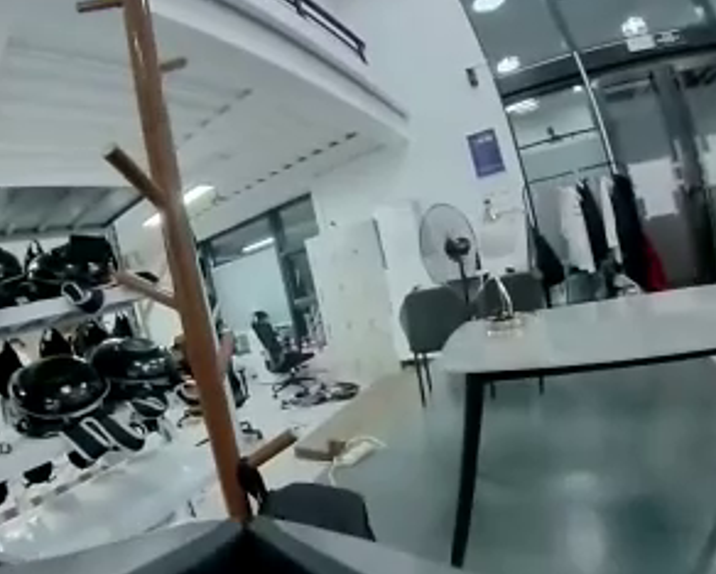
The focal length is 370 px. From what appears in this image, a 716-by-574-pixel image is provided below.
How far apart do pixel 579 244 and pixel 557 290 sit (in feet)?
1.965

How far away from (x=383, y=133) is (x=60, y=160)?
3.128 m

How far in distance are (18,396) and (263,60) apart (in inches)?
85.25

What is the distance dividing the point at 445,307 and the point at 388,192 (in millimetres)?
2362

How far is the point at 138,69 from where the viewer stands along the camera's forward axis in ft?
1.132

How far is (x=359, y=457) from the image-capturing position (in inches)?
78.01

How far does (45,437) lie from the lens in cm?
81.6

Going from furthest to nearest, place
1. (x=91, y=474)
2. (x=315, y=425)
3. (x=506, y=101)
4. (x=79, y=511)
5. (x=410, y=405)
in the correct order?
(x=506, y=101) > (x=315, y=425) > (x=410, y=405) > (x=91, y=474) > (x=79, y=511)

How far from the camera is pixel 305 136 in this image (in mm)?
3951

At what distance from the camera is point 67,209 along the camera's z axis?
121.2cm

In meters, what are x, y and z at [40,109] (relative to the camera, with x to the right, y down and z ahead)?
(-1.955, -1.262, 1.766)

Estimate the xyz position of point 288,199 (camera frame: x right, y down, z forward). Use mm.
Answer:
(-913, -1197, 4979)

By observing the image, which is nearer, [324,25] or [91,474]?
[91,474]

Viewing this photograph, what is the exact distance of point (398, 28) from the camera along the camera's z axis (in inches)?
159.34

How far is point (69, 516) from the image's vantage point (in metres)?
0.968

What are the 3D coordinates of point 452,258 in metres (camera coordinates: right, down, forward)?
(0.820, -0.249, 3.317)

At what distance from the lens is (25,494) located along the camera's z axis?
3.084ft

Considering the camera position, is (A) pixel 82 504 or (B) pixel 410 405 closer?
(A) pixel 82 504

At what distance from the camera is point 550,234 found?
3.895 metres

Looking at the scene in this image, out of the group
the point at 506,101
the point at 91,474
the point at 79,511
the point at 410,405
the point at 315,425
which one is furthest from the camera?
the point at 506,101

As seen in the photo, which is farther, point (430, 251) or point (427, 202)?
point (427, 202)

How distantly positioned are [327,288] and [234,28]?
294.2 cm

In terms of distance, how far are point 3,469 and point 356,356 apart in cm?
372.1
